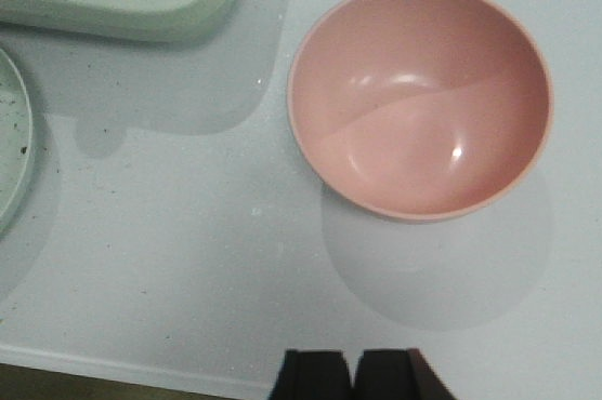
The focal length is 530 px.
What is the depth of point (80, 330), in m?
0.302
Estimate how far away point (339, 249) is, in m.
0.314
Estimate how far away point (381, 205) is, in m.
0.303
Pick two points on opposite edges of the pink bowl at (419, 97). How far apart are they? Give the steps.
Actual span ≈ 13.3 cm
Edges: (289, 109), (550, 109)
Apparent span = 550 - 289 = 261 px
